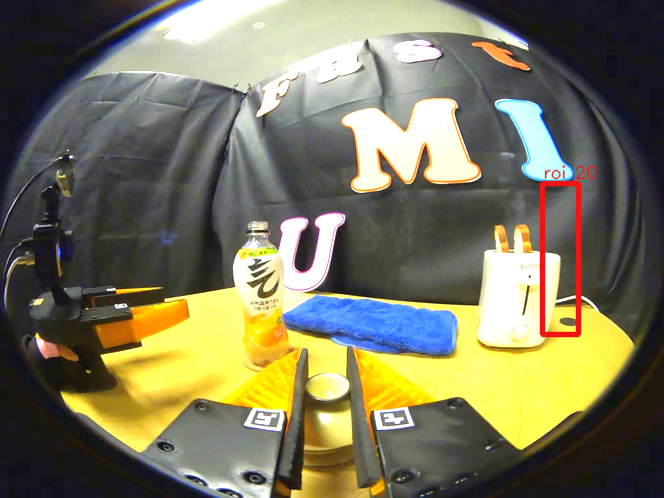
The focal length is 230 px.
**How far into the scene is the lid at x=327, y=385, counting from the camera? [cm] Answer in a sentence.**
Seen from the camera, the lid at x=327, y=385 lies at a depth of 11cm.

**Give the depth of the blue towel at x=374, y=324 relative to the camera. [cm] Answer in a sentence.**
The image puts the blue towel at x=374, y=324 at a depth of 37cm.

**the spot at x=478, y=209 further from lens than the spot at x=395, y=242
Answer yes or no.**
No.

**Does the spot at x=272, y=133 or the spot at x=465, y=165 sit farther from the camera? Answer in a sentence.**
Of the pair the spot at x=272, y=133 and the spot at x=465, y=165, the one farther out is the spot at x=272, y=133.

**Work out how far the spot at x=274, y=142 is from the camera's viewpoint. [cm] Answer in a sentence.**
Along the camera's viewing axis, the spot at x=274, y=142 is 94cm out.

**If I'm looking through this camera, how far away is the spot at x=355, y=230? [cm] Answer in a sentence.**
Along the camera's viewing axis, the spot at x=355, y=230 is 74cm out.

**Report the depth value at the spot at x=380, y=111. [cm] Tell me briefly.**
The spot at x=380, y=111 is at a depth of 59cm.

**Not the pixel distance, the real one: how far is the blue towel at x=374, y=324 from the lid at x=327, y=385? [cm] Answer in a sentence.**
The distance of the blue towel at x=374, y=324 from the lid at x=327, y=385 is about 29cm.

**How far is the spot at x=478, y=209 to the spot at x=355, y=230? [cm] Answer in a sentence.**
The actual distance between the spot at x=478, y=209 and the spot at x=355, y=230 is close to 40cm.

